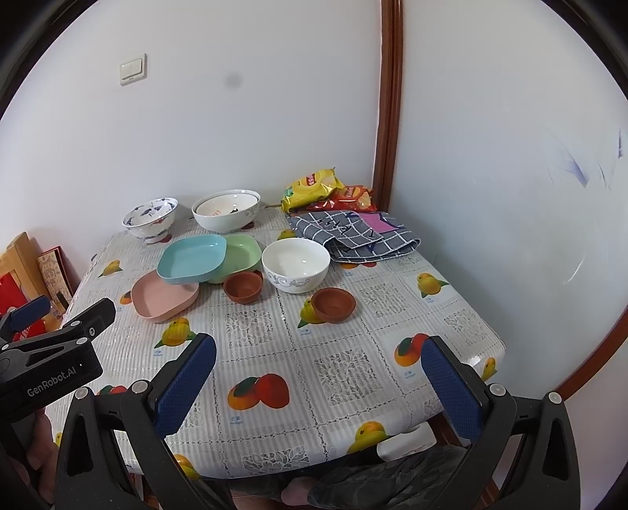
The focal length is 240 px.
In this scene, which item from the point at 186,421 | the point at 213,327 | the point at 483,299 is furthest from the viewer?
the point at 483,299

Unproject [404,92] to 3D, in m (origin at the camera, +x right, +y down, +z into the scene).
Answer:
(0.278, -0.567, 0.599)

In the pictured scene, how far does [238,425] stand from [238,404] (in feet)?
0.102

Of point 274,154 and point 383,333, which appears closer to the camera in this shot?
point 383,333

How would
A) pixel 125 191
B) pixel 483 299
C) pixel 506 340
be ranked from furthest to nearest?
pixel 125 191 → pixel 483 299 → pixel 506 340

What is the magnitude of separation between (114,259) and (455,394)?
2.471 ft

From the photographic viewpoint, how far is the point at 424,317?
40.0 cm

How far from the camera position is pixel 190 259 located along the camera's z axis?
0.450 metres

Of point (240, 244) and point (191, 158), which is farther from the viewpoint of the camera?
point (191, 158)

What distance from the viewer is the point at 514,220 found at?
1.278ft

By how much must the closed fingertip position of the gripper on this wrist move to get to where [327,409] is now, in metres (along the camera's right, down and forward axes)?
(0.010, 0.145, 0.142)

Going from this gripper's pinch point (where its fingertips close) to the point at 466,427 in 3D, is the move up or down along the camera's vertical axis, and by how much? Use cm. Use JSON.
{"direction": "down", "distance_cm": 2.2}

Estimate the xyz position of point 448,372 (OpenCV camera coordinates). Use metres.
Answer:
(0.052, 0.043, 0.082)

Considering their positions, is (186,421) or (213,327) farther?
(213,327)

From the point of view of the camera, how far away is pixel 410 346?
0.351 metres

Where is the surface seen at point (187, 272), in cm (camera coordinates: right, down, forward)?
(-25.6, 0.9, 42.4)

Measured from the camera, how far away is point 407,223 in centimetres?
77.6

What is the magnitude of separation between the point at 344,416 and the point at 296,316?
18.6 centimetres

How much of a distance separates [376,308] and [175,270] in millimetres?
395

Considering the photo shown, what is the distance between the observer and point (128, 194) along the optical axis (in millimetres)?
574

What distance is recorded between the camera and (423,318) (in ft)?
1.300

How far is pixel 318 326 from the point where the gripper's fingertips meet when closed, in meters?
0.257

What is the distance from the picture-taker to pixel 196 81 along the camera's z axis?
1.549 ft

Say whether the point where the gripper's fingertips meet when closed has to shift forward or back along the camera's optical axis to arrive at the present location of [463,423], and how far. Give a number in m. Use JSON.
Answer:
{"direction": "back", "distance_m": 0.066}

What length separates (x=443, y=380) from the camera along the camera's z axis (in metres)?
0.085

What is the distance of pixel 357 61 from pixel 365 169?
15.91 inches

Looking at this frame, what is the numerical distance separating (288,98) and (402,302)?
648 millimetres
